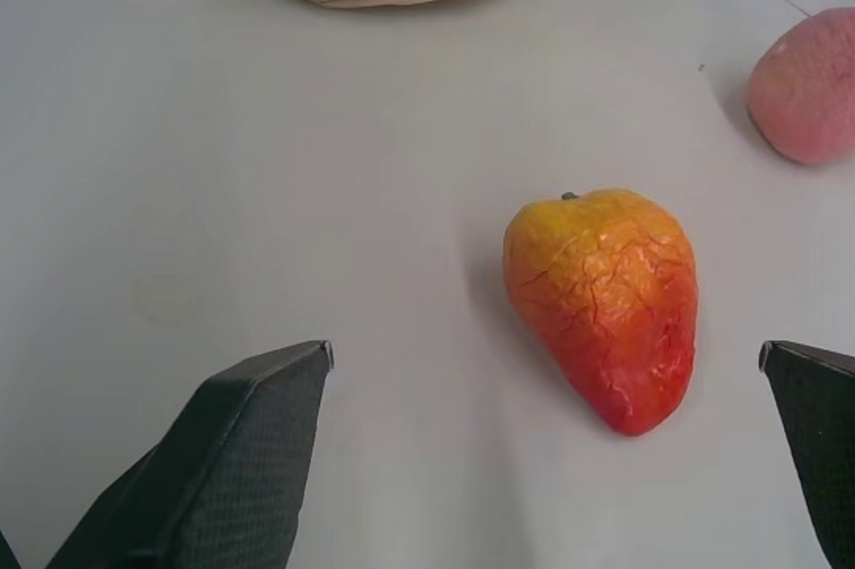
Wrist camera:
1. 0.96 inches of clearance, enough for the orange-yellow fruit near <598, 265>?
no
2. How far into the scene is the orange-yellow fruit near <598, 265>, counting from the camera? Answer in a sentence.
The orange-yellow fruit near <598, 265> sits about 6.6 inches away.
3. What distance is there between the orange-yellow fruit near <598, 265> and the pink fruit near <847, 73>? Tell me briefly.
Around 6.2 inches.
